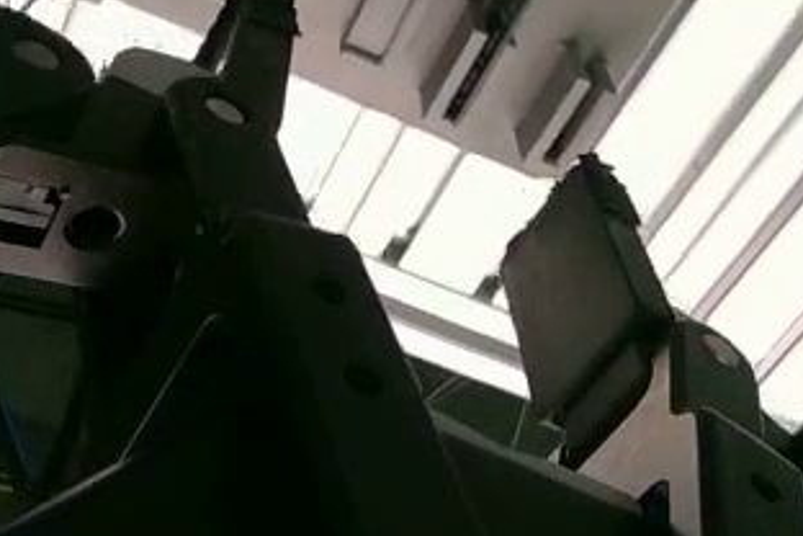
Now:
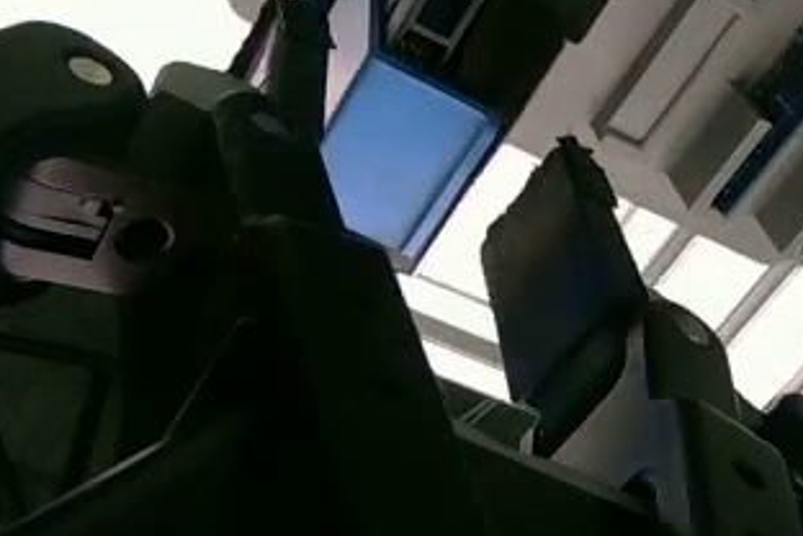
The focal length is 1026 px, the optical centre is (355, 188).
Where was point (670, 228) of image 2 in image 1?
[452, 150]
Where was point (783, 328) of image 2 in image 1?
hidden
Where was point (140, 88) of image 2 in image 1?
on the gripper
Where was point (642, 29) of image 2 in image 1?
out of view
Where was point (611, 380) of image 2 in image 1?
on the gripper
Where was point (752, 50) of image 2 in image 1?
out of view
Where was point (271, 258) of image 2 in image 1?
on the gripper
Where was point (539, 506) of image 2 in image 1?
on the gripper
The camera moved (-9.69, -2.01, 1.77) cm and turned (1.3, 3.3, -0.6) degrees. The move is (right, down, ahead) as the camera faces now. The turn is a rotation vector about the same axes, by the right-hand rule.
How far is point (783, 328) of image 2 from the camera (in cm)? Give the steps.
In image 1: hidden, so can't triangulate
Depth by eye: about 36.8 cm
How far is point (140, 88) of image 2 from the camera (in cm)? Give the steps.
In image 1: it moves with the camera, so can't triangulate
Depth by eye: about 10.7 cm
